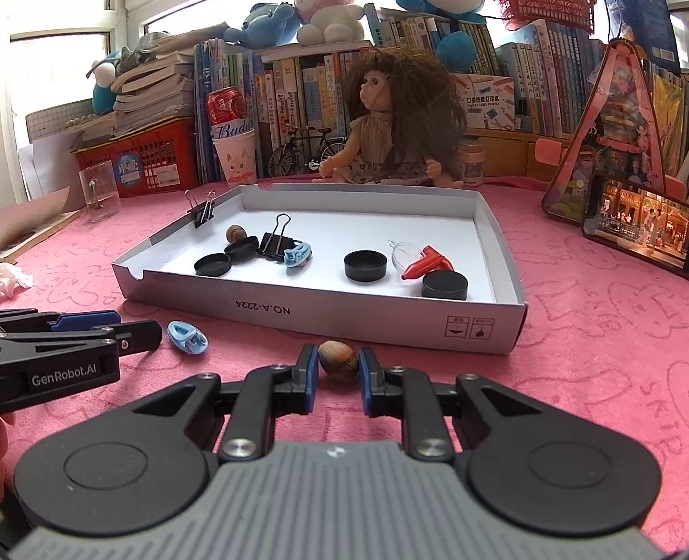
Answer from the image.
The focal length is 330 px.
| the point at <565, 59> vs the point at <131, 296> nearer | the point at <131, 296> |
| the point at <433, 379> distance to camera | 16.5 centimetres |
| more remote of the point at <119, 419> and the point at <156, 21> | the point at <156, 21> |
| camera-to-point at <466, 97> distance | 46.8 centimetres |
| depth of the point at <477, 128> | 48.9 centimetres |
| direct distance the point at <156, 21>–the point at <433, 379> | 111.9 centimetres |
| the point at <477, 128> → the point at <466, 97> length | 5.7 centimetres |
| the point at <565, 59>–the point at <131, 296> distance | 73.9 centimetres |
